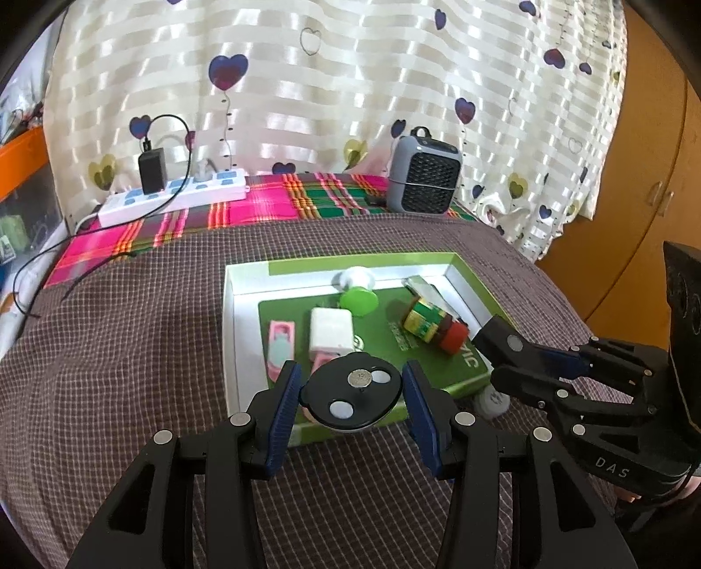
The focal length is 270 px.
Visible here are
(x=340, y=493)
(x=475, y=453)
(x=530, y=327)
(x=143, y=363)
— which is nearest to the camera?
(x=475, y=453)

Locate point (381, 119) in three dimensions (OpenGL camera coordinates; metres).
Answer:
(0.060, 0.334, -0.425)

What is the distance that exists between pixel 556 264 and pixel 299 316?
1.010 metres

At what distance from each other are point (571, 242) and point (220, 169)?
1.090 metres

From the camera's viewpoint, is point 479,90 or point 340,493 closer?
point 340,493

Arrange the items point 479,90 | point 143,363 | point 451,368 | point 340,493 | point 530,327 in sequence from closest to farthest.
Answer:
point 340,493
point 143,363
point 451,368
point 530,327
point 479,90

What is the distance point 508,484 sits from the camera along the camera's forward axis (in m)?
0.142

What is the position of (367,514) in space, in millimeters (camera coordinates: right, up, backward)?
(11, -132, -125)

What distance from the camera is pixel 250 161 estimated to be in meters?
0.423

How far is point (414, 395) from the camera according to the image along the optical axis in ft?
0.310

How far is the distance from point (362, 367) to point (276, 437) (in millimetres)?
55

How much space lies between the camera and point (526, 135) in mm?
505

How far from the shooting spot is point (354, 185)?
47.3 cm

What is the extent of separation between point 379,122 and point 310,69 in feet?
0.548

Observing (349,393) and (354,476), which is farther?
(354,476)

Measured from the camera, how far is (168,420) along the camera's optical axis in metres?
0.139

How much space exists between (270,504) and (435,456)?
11.8 cm

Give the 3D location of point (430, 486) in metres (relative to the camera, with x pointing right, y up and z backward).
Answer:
(0.054, -0.126, -0.142)

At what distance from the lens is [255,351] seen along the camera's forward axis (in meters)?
0.194

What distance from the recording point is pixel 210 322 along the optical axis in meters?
0.206

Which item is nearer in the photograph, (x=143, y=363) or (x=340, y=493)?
(x=340, y=493)

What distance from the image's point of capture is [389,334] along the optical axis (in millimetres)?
228

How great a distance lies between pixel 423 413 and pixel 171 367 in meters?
0.182
